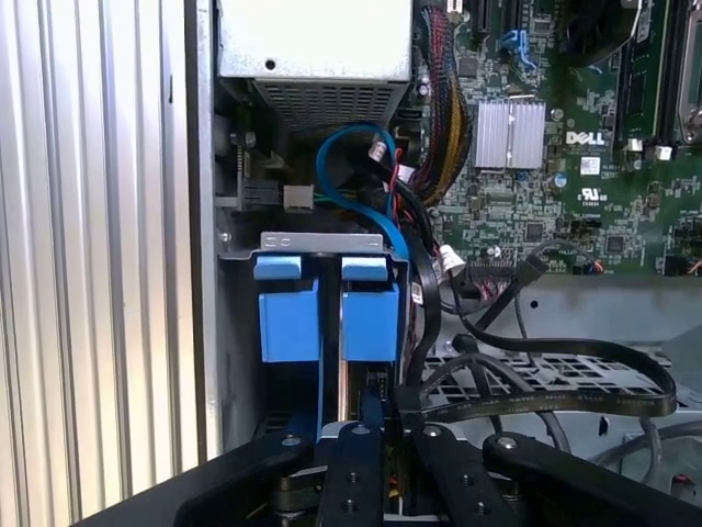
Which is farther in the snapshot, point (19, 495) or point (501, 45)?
point (19, 495)

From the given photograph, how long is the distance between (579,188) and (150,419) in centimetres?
34.7

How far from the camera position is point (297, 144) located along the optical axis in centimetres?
23.2

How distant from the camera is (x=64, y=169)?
11.70 inches

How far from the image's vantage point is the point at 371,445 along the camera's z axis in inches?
4.23

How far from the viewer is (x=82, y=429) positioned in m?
0.320

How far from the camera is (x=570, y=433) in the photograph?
22.8 cm

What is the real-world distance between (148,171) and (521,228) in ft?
0.852

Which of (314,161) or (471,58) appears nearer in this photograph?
(314,161)

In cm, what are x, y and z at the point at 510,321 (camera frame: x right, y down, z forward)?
(11.5, 3.8, 31.2)

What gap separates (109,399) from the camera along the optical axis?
1.043 ft

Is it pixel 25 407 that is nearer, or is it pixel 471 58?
pixel 471 58

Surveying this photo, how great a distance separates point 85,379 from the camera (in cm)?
31.5

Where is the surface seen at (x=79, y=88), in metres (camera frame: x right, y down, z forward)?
(-0.186, -0.122, 0.292)

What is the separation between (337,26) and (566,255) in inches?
9.05

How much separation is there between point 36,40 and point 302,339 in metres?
0.293

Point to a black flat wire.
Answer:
(572,405)

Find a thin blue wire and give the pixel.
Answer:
(320,363)

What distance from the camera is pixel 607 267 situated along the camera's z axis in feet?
0.980
